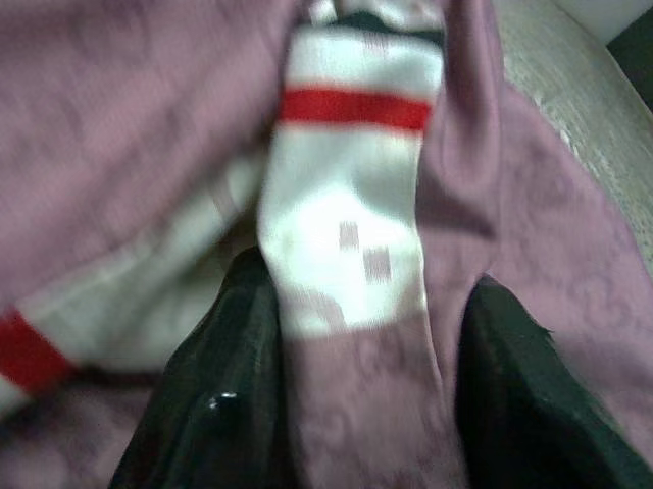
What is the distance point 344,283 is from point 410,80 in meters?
0.042

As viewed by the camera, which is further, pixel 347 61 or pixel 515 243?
pixel 515 243

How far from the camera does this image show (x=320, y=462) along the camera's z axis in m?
0.070

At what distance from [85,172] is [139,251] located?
1.6 cm

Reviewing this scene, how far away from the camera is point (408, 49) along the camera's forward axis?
0.264ft

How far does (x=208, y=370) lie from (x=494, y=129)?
0.259 feet

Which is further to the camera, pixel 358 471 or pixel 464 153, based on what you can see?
pixel 464 153

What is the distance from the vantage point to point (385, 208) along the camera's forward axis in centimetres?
8.4

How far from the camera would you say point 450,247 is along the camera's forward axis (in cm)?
9.1

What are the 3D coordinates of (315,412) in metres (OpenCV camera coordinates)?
(-0.002, 0.029, 0.072)

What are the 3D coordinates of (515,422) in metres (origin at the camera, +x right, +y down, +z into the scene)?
(0.028, 0.027, 0.062)

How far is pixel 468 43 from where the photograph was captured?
3.78 inches

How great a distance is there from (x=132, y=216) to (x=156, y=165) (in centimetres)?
1.0

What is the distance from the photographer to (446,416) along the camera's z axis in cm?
7.3

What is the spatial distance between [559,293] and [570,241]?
0.65 inches

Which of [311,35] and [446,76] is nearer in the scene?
[311,35]

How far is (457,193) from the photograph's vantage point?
0.091 meters

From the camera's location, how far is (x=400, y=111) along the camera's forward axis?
0.270 ft

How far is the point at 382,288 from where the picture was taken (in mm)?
79

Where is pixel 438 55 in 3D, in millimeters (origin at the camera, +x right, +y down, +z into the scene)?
(22, -38, 83)

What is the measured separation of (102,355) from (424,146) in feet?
0.251
